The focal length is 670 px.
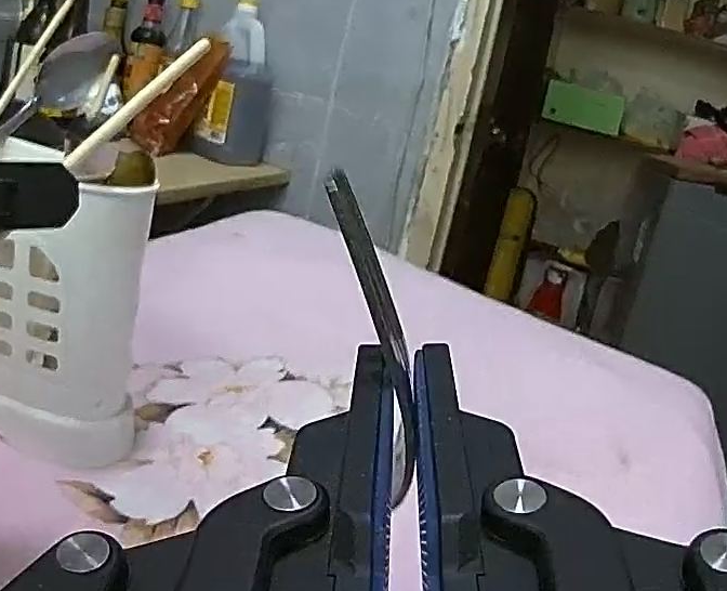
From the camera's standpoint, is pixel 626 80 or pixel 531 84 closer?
pixel 531 84

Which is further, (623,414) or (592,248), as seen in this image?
(592,248)

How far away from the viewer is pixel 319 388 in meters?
0.401

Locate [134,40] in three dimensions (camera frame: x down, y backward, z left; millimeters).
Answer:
(-419, -1022, 394)

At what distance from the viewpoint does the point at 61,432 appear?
0.903 ft

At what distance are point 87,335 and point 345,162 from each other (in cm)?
77.4

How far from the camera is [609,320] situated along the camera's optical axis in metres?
1.458

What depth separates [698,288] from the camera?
3.863 ft

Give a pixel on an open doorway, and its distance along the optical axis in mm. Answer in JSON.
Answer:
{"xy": [703, 9], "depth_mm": 1822}

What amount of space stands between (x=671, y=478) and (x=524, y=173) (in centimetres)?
187.6

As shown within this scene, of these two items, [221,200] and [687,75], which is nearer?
[221,200]

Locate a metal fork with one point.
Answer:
[361, 255]

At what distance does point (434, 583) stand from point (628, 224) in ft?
5.200

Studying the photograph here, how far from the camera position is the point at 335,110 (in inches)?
38.89

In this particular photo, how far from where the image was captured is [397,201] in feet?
3.259

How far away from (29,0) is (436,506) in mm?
1200

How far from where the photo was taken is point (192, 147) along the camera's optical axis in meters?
0.983

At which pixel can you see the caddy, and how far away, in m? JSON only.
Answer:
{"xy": [21, 323], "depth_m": 0.262}

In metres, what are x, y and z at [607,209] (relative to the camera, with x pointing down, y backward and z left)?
(-0.265, -2.052, -0.793)

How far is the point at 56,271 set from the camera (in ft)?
0.836

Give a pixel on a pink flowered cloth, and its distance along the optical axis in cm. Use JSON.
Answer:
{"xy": [226, 420], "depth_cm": 34.6}
